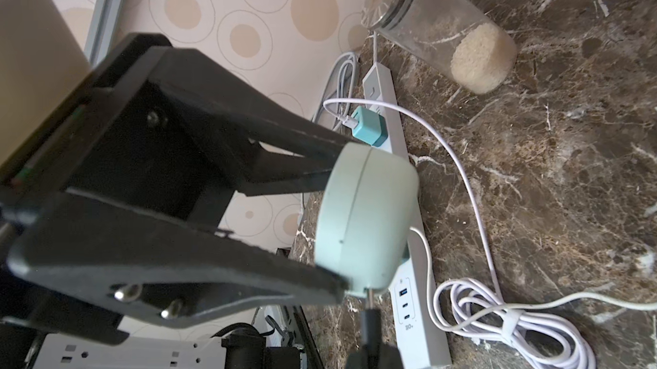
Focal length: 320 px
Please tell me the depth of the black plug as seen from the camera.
about 95 mm

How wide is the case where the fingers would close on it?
about 25 mm

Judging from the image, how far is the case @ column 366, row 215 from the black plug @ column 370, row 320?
about 31 mm

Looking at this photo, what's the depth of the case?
about 88 mm

